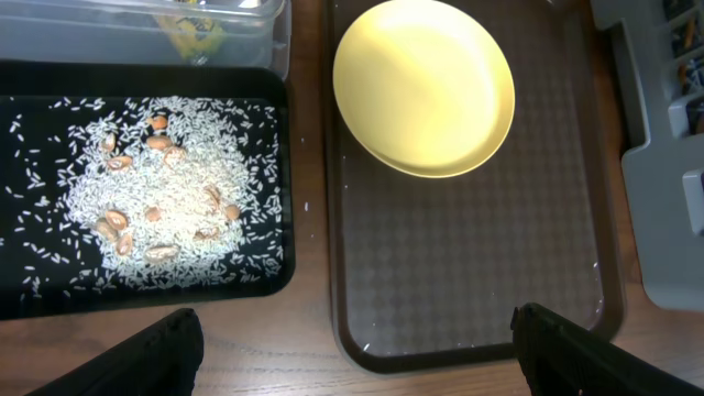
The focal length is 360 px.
[INFO] pixel (130,283) observed depth (inches): 11.2
[INFO] pixel (396,66) z-depth (inches): 14.1
[INFO] nearest to cam (pixel (607,116)|pixel (33,365)): pixel (33,365)
[INFO] nearer item, pixel (161,264) vs pixel (674,298): pixel (161,264)
